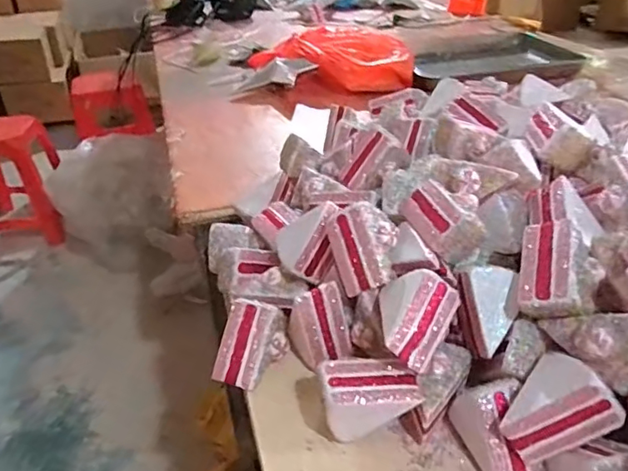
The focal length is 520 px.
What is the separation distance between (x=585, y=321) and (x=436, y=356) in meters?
0.128

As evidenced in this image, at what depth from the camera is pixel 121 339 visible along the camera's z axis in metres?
1.510

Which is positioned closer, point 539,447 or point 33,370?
point 539,447

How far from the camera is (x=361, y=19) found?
192.0cm

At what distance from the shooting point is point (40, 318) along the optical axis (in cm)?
160.5

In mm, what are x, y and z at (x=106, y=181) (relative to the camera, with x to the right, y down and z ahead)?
(-731, -189, 1841)

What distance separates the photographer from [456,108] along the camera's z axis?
72.6cm

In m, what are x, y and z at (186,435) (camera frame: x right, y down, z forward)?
(-0.307, 0.480, 1.256)

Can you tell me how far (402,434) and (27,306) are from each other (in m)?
1.572

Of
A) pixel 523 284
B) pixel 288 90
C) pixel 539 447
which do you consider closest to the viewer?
pixel 539 447

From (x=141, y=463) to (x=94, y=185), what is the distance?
1.014m

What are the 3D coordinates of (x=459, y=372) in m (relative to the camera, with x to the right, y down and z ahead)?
(0.135, 0.127, 0.487)

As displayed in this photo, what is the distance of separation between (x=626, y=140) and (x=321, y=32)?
2.867ft

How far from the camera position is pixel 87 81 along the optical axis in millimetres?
2425

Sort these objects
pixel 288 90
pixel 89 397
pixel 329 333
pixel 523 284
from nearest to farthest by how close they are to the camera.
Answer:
pixel 523 284 < pixel 329 333 < pixel 288 90 < pixel 89 397

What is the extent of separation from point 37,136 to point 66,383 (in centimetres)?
110.6

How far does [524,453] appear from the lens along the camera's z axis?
43.3 cm

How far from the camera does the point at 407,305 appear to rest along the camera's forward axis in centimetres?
46.7

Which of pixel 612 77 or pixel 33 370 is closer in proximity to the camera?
pixel 612 77

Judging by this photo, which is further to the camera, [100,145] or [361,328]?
[100,145]

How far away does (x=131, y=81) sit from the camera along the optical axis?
2217mm

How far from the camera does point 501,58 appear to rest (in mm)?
1420

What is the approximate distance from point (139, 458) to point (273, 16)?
1595 mm
